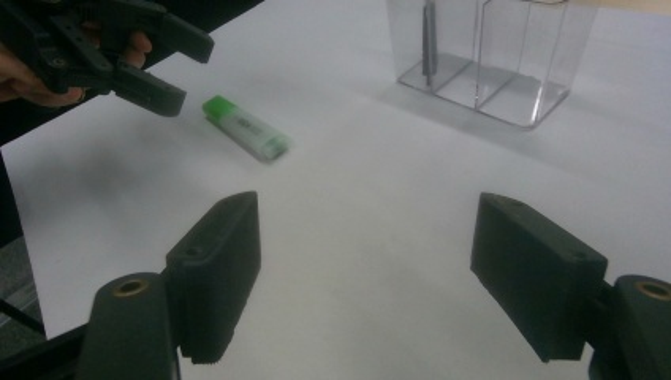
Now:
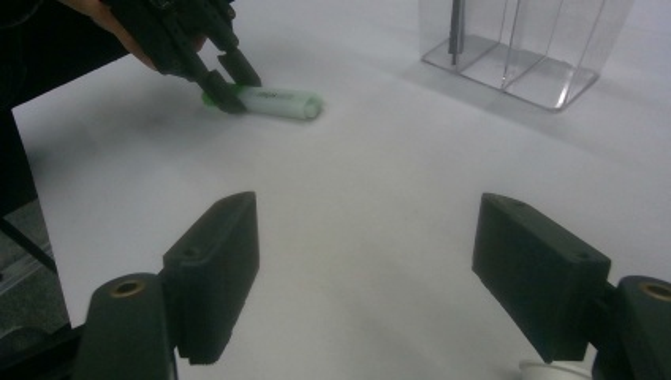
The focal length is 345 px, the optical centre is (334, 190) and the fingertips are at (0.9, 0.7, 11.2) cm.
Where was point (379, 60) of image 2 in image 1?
[356, 83]
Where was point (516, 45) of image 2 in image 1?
[485, 62]
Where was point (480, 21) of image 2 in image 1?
[452, 39]
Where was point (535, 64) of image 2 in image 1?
[508, 81]
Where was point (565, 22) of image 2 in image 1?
[533, 37]
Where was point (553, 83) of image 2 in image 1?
[525, 100]
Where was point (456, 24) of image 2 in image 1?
[428, 45]
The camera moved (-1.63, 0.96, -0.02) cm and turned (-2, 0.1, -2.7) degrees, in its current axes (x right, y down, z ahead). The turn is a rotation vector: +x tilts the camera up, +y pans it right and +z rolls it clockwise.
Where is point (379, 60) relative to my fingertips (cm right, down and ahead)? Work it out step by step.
Match in image 1: (356, 83)
Lens distortion: small
With the camera's turn undone = (356, 83) rotated by (2, -0.1, 2.7) degrees = (361, 71)
Shift in x = 361 - 379 = -18 px
Pixels from centre = 361 - 334 = 27 px
Depth = (focal length * move right - pixels from centre * move ahead) / shift = (345 * (-1.63) - 27 * (-0.02)) / (-18) = (-562.35 - (-0.54)) / (-18) = -561.81 / (-18) = 31.2 cm
Right of the camera = (x - centre x) * depth / focal length = (379 - 334) * 31.2 / 345 = 4.1 cm
Down from the camera = (y - centre y) * depth / focal length = (60 - 190) * 31.2 / 345 = -11.8 cm
From the fingertips = (right, down, depth) - fingertips = (4.1, -11.8, 31.2) - (0.9, 0.7, 11.2) = (3.2, -12.5, 20.0) cm
Between the fingers? no
